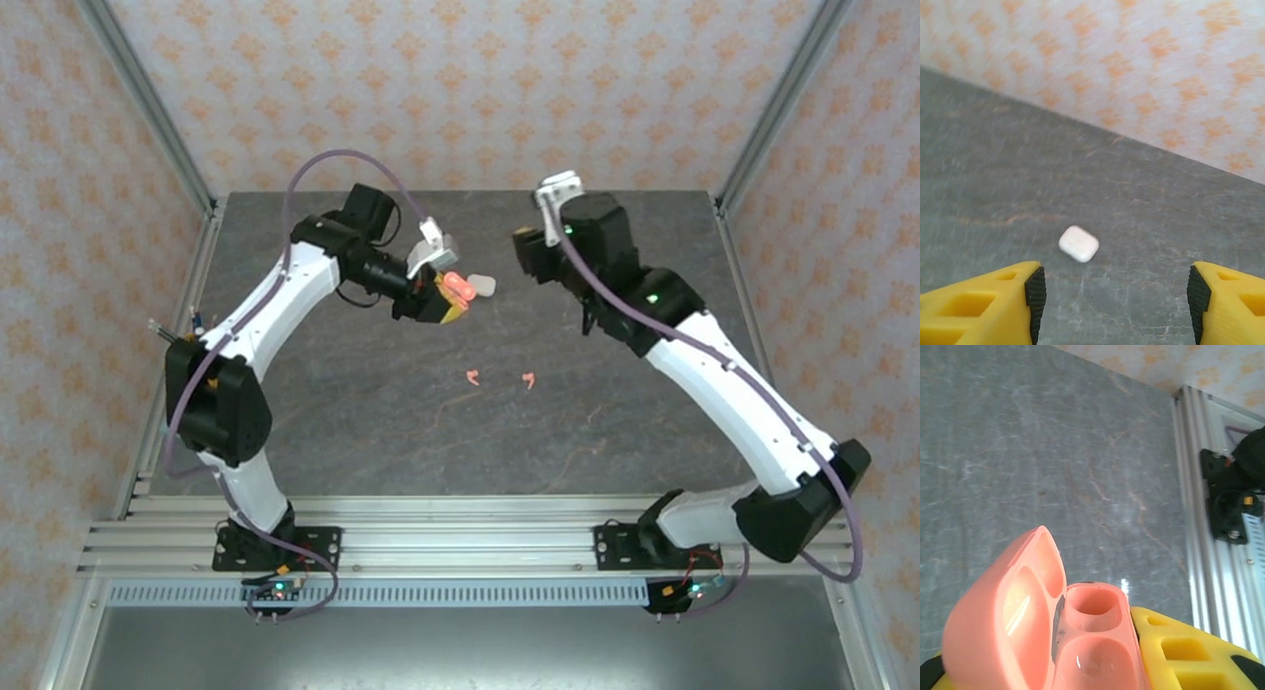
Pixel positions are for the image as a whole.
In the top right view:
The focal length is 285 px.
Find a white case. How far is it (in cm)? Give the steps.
Location: (1079, 243)
Endpoints: (1063, 233), (1094, 254)
Span in pixels = sqrt((1094 - 1063)**2 + (254 - 233)**2) = 37 px
Real span ~ 5.9 cm
Depth = focal length * real span / span in pixels = 285 * 5.9 / 37 = 45.4 cm
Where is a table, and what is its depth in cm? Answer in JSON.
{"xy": [968, 178], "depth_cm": 51.9}
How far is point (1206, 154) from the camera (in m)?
0.599
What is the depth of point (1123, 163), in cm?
58.7
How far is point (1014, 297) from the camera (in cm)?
6.9
